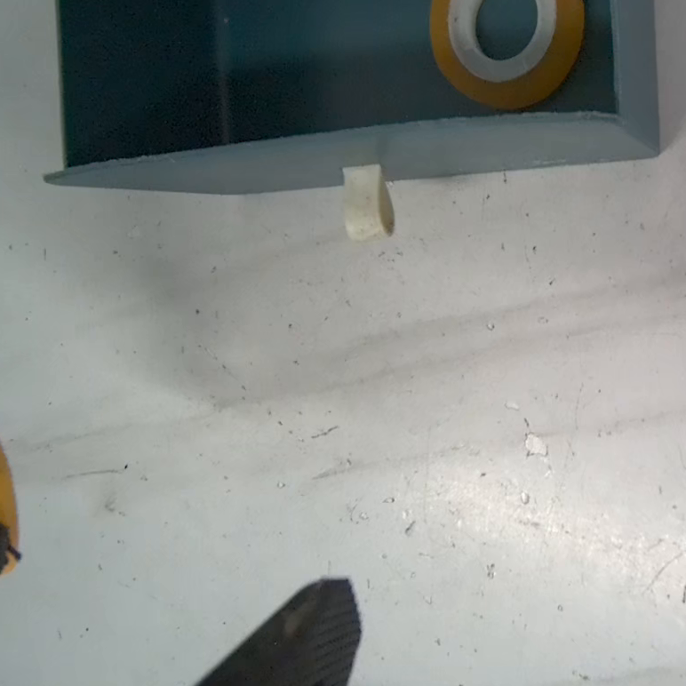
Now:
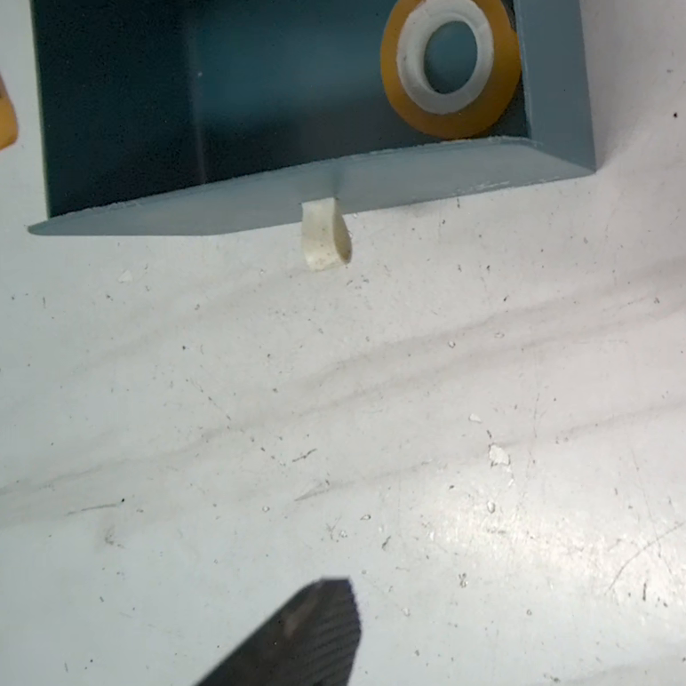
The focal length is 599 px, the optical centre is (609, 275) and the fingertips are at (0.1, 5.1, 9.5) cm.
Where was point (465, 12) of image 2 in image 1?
out of view
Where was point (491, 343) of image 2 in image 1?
[534, 328]
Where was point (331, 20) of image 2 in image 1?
out of view
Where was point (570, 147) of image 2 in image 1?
[644, 128]
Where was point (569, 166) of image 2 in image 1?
[637, 147]
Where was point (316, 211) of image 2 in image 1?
[360, 178]
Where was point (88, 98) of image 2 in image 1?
[108, 38]
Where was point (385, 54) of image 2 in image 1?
[435, 13]
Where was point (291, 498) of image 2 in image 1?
[308, 475]
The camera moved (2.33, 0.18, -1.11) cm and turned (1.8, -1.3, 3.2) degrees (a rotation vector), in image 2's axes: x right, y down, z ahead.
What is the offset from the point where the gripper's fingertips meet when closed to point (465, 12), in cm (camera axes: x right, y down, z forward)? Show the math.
In image 1: out of view, so can't triangulate
Depth by eye ≈ 21.6 cm
Right of the camera ≈ -5.2 cm
Down from the camera ≈ -8.9 cm
Offset = (right, down, depth) - fingertips = (-5.2, -8.9, 21.6) - (0.1, 5.1, 9.5) = (-5.3, -14.0, 12.1) cm
Between the fingers? no
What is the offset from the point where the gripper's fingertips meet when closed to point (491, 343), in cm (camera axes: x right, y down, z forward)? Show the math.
In image 1: (534, 328)
Lens distortion: small
Corrected for the turn = (534, 328) rotated by (-1.8, 1.3, -3.2) degrees = (551, 351)
Parallax in x = 551 - 491 = 60 px
Pixels from centre = 551 - 609 = -58 px
Depth = (focal length · move right - pixels from centre · move ahead) / parallax = (599 · 2.33 - (-58) · (-1.11)) / 60 = (1395.67 - 64.38) / 60 = 1331.29 / 60 = 22.2 cm
Right of the camera ≈ -4.4 cm
Down from the camera ≈ 2.3 cm
Offset = (right, down, depth) - fingertips = (-4.4, 2.3, 22.2) - (0.1, 5.1, 9.5) = (-4.5, -2.8, 12.7) cm
Between the fingers? no
